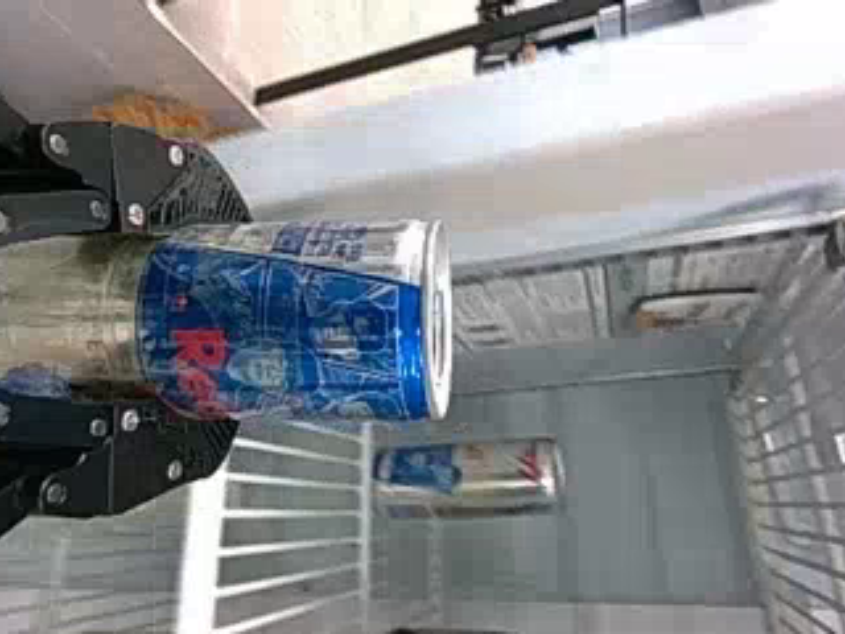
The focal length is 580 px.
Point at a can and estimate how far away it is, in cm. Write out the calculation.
Location: (463, 479)
Edge pixels: (373, 485), (560, 475)
Span in pixels = sqrt((560 - 373)^2 + (485 - 475)^2) = 187 px
Actual span: about 13.2 cm
Distance from the camera = focal length * actual span / span in pixels = 580 * 13.2 / 187 = 40.9 cm
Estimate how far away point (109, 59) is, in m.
1.10
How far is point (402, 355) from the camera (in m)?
0.13
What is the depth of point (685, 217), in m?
0.24
